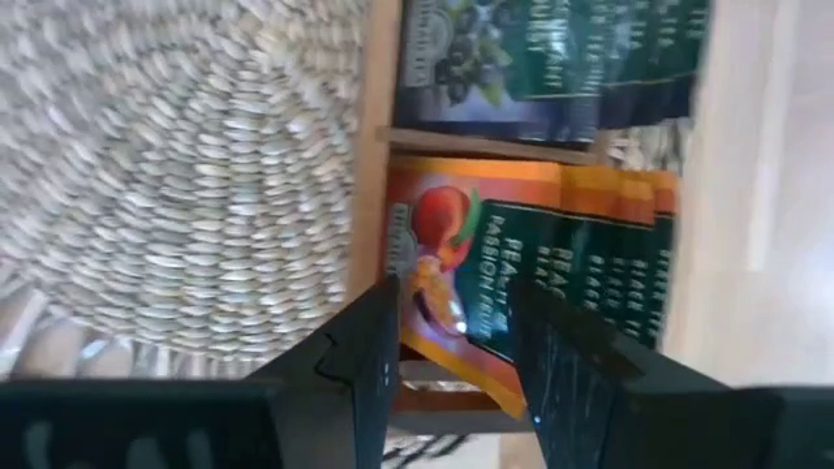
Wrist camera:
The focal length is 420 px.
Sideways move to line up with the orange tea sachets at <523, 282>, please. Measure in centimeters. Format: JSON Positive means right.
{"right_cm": 1.5}
